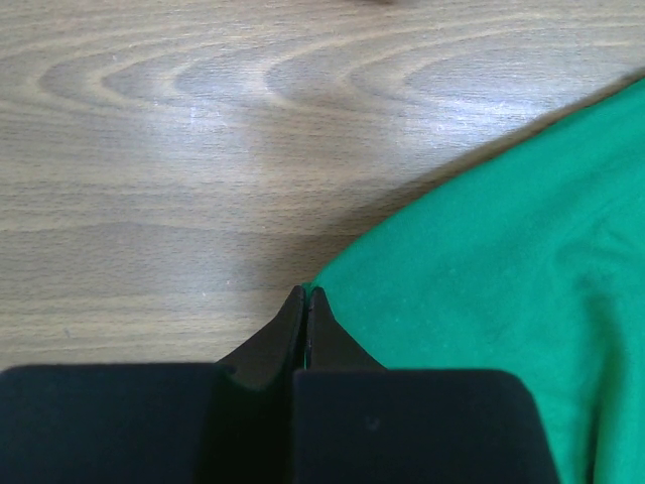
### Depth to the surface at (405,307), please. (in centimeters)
It's about 18.7 centimeters away.

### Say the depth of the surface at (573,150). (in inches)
6.6 inches.

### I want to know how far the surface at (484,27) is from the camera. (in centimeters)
Estimated at 15.8 centimeters.

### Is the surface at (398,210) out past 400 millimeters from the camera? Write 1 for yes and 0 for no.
0

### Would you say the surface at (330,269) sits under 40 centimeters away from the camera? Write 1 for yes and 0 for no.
1

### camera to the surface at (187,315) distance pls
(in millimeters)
The depth is 181 millimeters.

